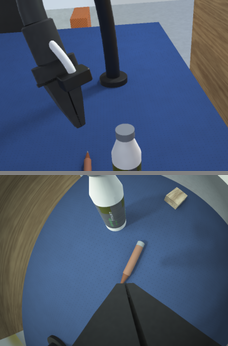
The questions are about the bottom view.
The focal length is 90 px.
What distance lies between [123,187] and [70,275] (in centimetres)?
28.8

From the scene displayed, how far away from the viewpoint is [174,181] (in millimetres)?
187

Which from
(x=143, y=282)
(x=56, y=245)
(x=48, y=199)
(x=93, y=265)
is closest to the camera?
(x=143, y=282)

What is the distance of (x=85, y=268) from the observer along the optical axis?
0.203 meters

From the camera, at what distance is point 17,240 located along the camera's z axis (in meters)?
0.270

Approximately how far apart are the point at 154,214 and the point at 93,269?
0.196 metres

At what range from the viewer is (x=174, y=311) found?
0.161 m

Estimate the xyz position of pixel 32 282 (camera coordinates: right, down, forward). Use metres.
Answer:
(-0.298, 0.081, 0.234)

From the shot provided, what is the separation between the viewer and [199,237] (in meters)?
0.165

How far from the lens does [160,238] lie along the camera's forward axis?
183 mm

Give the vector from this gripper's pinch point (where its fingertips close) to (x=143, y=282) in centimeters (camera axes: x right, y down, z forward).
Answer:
(5.0, 1.4, 8.2)

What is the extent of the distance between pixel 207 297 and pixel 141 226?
27.1cm

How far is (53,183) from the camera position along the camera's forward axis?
27.9cm

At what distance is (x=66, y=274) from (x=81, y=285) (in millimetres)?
51

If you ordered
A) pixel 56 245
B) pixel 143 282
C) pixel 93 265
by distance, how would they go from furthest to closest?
pixel 56 245, pixel 93 265, pixel 143 282

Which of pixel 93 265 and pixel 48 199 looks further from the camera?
pixel 48 199

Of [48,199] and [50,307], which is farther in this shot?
[48,199]

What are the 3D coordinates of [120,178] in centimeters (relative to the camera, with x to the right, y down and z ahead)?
(2.2, -27.3, 21.7)

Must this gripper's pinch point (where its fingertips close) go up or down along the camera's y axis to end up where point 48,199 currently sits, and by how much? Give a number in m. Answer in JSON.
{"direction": "up", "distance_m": 0.354}

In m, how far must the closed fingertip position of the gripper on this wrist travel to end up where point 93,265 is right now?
0.119

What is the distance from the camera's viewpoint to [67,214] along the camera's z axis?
0.230 meters

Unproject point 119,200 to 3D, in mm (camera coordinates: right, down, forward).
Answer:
(8, -83, 108)

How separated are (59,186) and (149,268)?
1.911ft

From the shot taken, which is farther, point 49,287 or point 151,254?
point 49,287

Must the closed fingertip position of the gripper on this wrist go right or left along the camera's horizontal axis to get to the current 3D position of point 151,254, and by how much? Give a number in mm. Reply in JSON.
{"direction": "right", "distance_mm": 68}

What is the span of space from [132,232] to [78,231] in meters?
0.134

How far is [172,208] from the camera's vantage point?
18.3 centimetres
